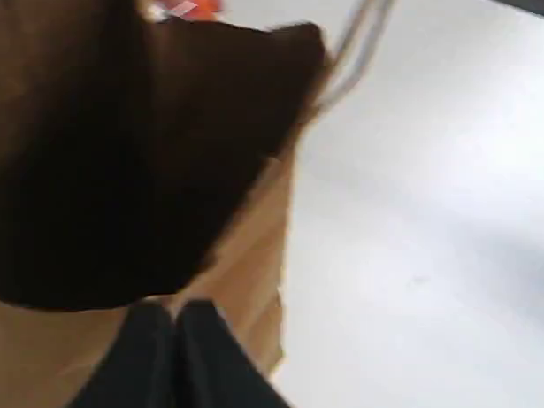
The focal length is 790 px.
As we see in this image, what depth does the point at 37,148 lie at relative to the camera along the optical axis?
0.413 m

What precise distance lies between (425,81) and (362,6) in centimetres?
12.2

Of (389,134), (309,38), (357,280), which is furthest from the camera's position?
(389,134)

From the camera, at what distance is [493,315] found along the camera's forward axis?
22.23 inches

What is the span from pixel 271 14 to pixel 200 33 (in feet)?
1.481

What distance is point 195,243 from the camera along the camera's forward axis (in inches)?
18.55

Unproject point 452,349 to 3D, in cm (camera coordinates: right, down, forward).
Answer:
(11.5, 9.4, 54.4)

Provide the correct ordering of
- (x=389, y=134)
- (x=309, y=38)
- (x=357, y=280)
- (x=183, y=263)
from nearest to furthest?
(x=309, y=38)
(x=183, y=263)
(x=357, y=280)
(x=389, y=134)

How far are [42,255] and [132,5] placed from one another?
17.0 centimetres

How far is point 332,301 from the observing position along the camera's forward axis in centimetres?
56.4

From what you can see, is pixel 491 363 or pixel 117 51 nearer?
pixel 117 51

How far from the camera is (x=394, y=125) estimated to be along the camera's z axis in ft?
2.279

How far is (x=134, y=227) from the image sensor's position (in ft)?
1.598

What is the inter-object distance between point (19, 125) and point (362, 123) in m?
0.367

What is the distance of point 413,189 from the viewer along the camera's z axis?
0.642 metres

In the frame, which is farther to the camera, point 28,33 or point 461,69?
point 461,69

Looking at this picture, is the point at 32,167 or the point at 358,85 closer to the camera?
the point at 32,167

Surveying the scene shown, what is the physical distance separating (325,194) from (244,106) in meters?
0.257

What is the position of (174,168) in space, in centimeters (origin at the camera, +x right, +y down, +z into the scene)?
(-5.4, -2.0, 43.8)

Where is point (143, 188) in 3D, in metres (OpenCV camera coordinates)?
(-0.075, -0.009, 0.462)

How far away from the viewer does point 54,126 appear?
0.414 m

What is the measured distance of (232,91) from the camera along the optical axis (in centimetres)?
38.3

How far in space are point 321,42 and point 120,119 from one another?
0.137 meters
